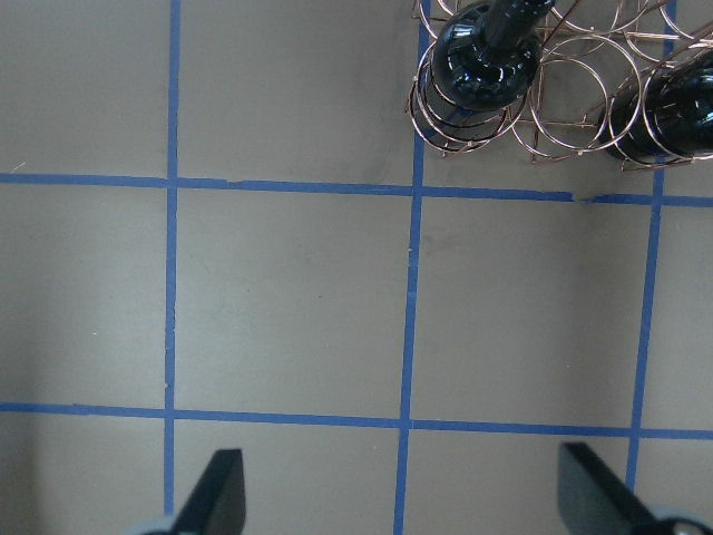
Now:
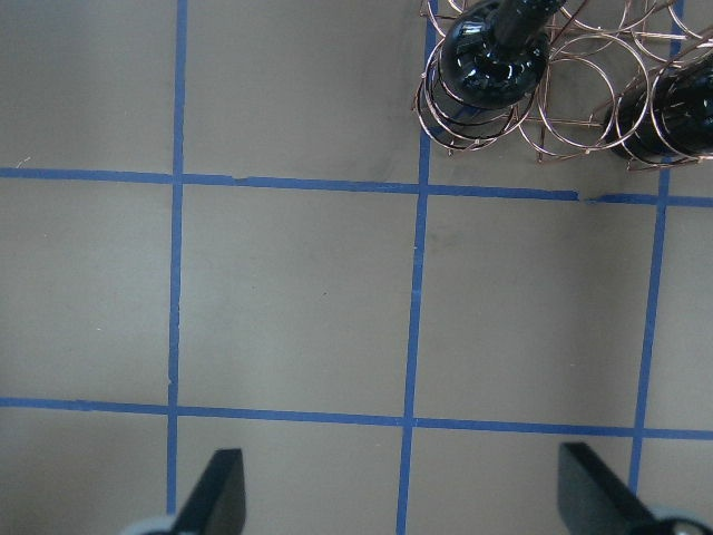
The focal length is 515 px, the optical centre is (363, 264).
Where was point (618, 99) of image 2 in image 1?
[611, 100]
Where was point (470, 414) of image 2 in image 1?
[467, 415]
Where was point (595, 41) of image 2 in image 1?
[587, 42]
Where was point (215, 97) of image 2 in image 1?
[209, 101]
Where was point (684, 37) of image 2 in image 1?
[677, 37]
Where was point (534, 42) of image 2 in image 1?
[524, 45]
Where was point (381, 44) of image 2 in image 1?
[374, 46]
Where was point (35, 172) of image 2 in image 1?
[29, 177]
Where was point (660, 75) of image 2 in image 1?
[652, 75]
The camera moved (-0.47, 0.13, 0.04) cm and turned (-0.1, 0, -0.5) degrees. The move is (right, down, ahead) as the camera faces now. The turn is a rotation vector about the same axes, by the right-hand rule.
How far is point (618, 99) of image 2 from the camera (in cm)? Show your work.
Same point in image 1: (611, 100)
Lens distortion: small
Corrected for the turn = (611, 100) rotated by (0.1, 0, 0.5) degrees = (613, 101)
Parallax in x = 613 - 618 = -5 px, too small to triangulate
Depth by eye: about 45.0 cm
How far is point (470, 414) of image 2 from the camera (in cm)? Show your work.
Same point in image 1: (467, 415)
Lens distortion: small
Corrected for the turn = (467, 415) rotated by (0.1, 0, 0.5) degrees = (466, 415)
Parallax in x = 466 - 470 = -4 px, too small to triangulate
Depth by eye: about 53.3 cm
